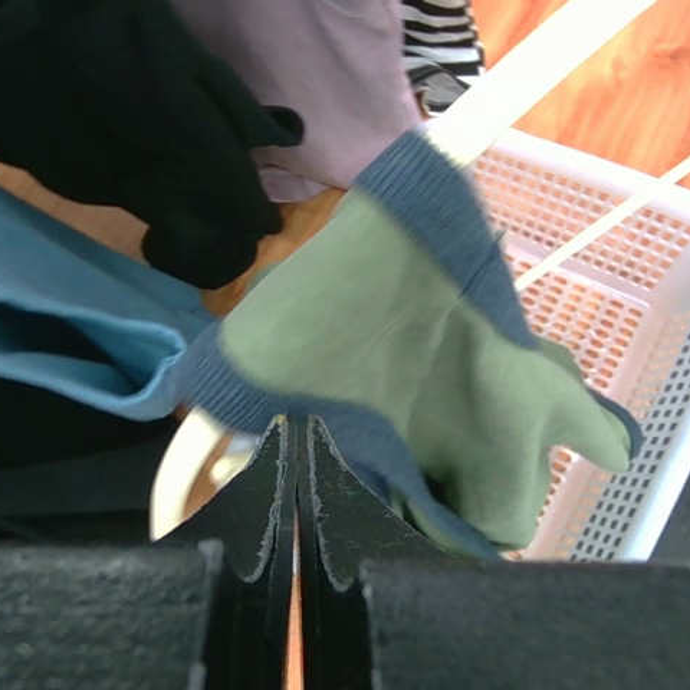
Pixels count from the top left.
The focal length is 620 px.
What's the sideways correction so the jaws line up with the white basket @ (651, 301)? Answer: Maybe 28 cm right.
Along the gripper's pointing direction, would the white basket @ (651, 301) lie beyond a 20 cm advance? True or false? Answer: True
